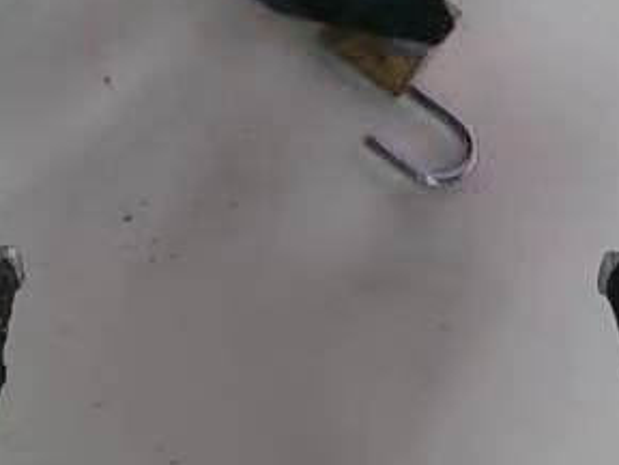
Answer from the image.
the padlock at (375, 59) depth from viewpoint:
200 mm
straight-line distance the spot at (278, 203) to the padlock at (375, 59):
42 mm
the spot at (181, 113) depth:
194 mm
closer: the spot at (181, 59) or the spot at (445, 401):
the spot at (445, 401)
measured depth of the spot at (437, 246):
188 mm
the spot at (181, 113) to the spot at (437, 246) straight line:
65 mm
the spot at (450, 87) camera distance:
201 mm
